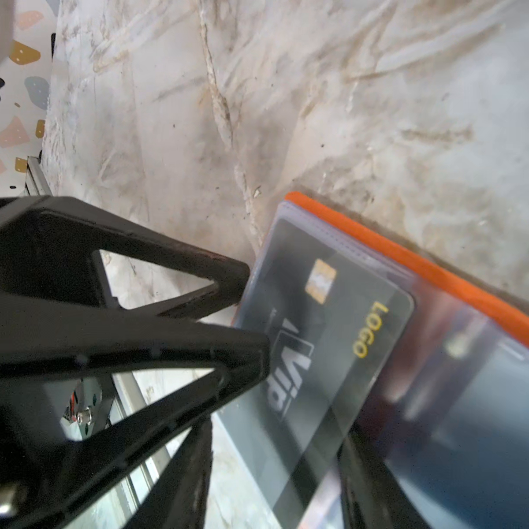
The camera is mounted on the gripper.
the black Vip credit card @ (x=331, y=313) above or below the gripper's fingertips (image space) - above
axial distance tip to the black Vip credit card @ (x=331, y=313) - 1 centimeter
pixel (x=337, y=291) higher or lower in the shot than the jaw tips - higher
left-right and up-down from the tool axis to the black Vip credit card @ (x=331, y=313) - right by 2 centimeters, up by 4 centimeters
